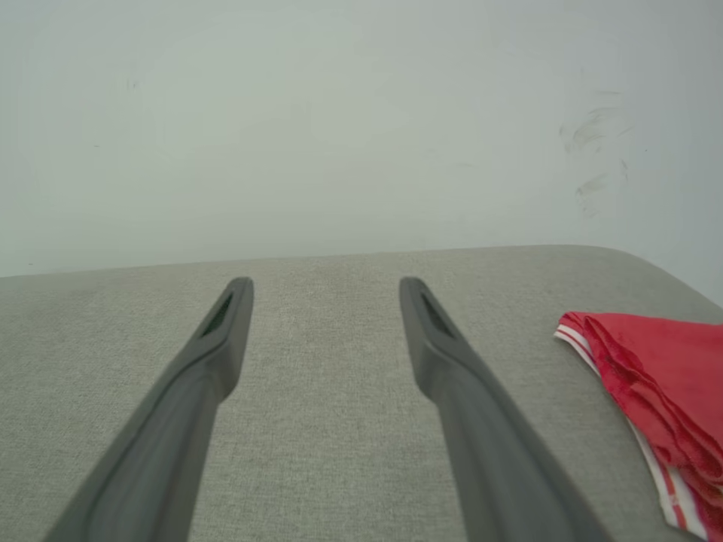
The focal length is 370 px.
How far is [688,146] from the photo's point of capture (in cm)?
62.5

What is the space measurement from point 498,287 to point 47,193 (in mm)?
841

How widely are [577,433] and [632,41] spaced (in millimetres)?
599

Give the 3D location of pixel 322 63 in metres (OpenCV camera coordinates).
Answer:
(-0.062, -0.326, 0.569)

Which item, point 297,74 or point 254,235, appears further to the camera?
point 254,235

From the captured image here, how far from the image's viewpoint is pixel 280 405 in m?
0.259

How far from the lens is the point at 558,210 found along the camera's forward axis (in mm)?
673

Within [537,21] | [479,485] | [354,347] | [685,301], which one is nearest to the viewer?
[479,485]

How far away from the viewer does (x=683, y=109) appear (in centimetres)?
60.0

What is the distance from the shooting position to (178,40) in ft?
1.813

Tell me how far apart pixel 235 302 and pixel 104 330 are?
13.47 inches

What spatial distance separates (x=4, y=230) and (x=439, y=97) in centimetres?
93.1

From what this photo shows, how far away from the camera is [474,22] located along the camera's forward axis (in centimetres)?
54.7

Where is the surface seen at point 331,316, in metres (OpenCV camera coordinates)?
(-0.030, 0.043, 0.352)

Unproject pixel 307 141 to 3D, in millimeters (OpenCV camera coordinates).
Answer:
(-94, -221, 622)

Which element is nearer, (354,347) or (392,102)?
(354,347)

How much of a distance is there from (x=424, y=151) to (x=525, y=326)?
0.386 m

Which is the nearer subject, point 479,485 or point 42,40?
point 479,485

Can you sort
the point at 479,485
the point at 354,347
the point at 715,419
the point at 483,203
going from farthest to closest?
the point at 483,203
the point at 354,347
the point at 715,419
the point at 479,485

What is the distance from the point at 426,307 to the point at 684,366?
0.235m

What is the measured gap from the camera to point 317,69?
0.573 metres

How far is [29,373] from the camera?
292 millimetres

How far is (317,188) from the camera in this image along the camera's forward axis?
656 millimetres
